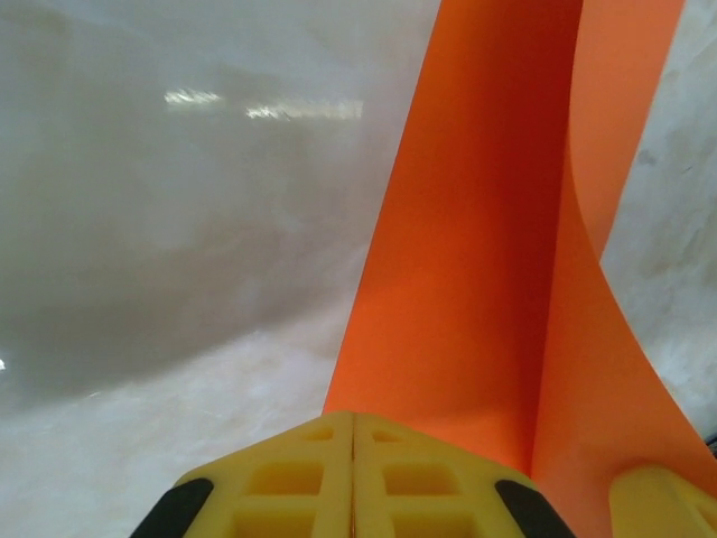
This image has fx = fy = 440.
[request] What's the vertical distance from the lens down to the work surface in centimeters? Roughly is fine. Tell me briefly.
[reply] The lens's height over the work surface is 10 centimetres.
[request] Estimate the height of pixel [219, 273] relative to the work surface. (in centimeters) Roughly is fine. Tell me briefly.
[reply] Relative to the work surface, the height of pixel [219, 273] is 0 centimetres.
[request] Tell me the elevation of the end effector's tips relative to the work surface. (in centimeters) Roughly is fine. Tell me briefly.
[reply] The tool tip's height over the work surface is 3 centimetres.
